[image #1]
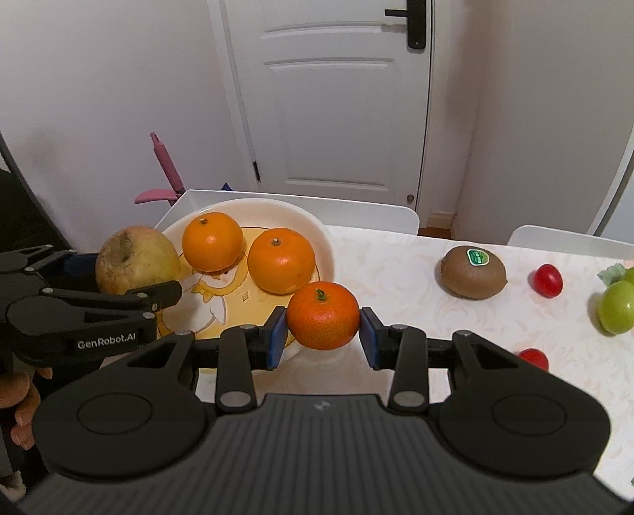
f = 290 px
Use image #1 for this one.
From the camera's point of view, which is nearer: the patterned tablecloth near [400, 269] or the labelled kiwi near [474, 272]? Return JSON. {"estimate": "labelled kiwi"}
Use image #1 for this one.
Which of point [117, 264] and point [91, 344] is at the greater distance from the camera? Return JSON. {"estimate": "point [117, 264]"}
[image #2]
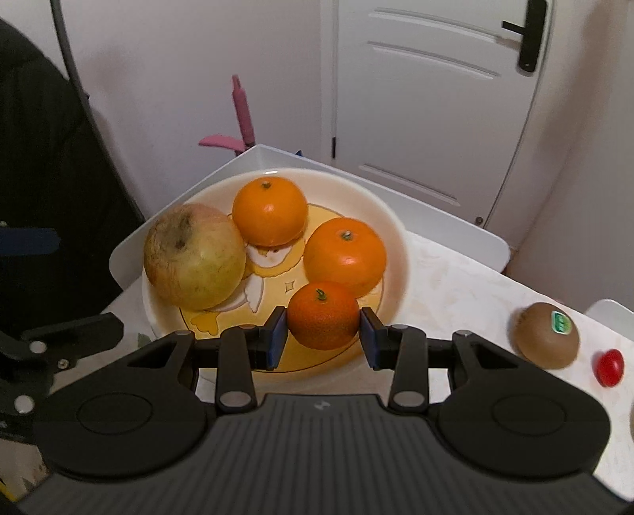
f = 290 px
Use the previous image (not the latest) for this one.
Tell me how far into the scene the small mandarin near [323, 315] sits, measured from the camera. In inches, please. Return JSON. {"estimate_in": 4.8}
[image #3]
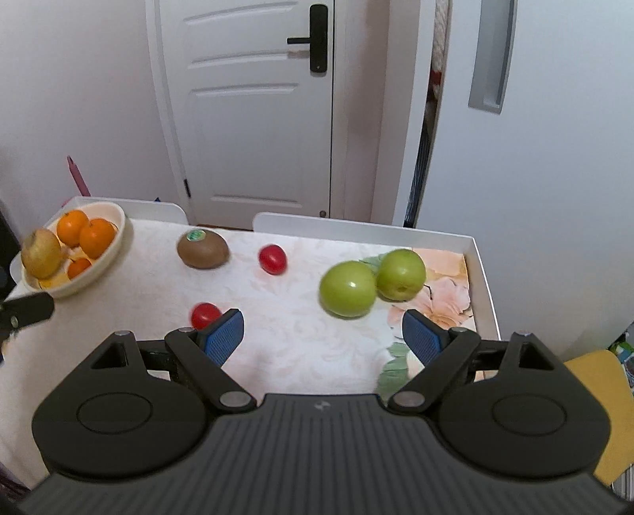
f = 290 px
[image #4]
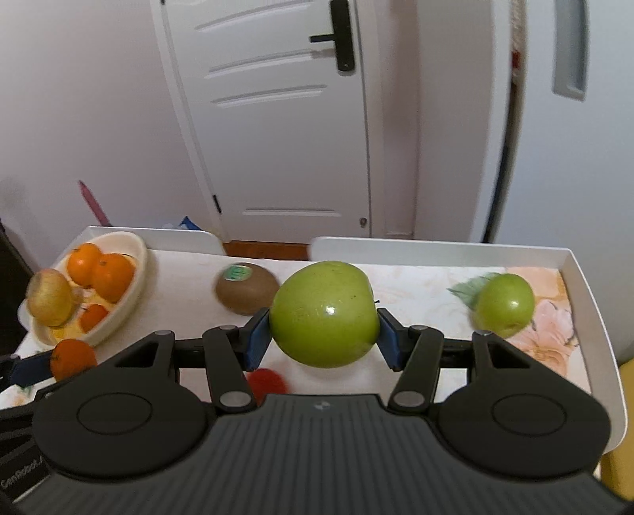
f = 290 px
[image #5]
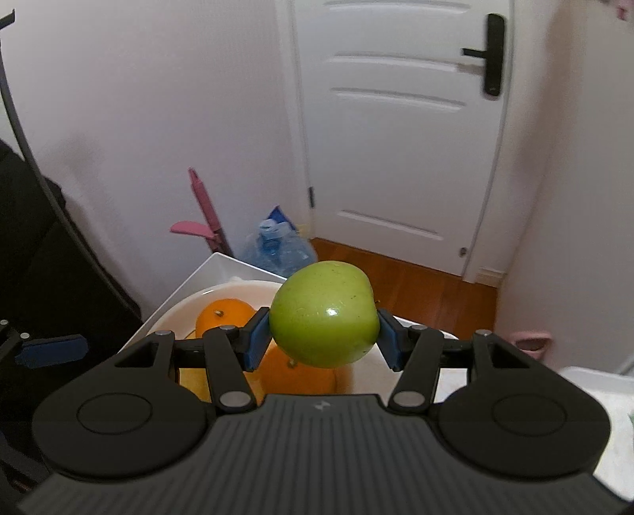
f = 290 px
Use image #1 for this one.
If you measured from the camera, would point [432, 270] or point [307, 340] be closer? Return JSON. {"estimate": "point [307, 340]"}
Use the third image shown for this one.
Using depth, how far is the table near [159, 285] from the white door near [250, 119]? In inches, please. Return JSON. {"estimate_in": 39.4}
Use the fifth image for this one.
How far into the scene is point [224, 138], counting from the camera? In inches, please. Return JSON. {"estimate_in": 33.2}
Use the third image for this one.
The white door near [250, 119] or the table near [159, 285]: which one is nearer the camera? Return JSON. {"estimate": "table"}
